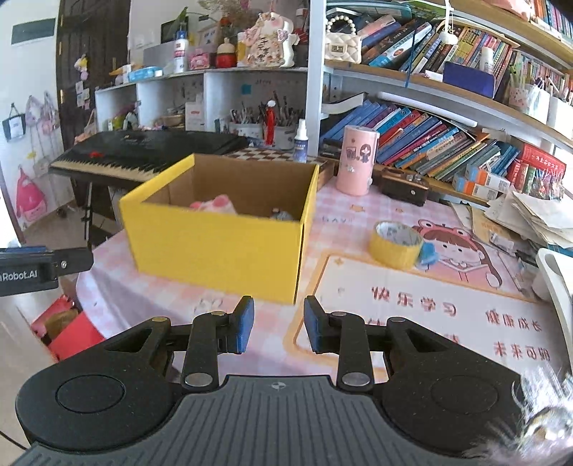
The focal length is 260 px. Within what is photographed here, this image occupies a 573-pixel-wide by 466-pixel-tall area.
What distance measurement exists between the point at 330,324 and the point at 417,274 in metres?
0.356

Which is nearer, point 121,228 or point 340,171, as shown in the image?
point 340,171

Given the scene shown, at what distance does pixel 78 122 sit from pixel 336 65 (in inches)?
80.39

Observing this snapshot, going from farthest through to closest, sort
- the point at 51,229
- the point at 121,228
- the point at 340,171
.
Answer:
1. the point at 51,229
2. the point at 121,228
3. the point at 340,171

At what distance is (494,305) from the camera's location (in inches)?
12.48

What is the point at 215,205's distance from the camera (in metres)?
0.382

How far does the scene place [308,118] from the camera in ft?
2.265

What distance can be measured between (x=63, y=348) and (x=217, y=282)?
0.834 metres

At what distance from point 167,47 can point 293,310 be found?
1.282 m

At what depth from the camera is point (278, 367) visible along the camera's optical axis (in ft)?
0.869

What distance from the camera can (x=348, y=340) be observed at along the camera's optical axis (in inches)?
2.93

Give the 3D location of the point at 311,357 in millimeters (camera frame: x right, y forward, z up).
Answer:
(38, 265, -127)

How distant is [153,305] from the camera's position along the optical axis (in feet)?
1.052

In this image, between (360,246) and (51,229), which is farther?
(51,229)

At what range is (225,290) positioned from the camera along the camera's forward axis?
338 millimetres

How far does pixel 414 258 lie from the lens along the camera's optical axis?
1.289ft

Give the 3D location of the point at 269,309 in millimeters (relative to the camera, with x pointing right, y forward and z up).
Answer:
(-8, 322, -87)

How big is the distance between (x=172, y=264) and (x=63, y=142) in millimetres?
2497

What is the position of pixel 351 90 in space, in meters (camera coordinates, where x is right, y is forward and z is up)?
(0.269, 0.826, 0.527)

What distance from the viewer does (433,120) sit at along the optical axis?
0.618 m

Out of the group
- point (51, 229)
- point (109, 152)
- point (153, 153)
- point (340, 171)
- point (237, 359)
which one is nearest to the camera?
point (237, 359)

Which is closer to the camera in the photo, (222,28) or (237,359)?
(237,359)

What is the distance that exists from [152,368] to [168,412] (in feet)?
0.049
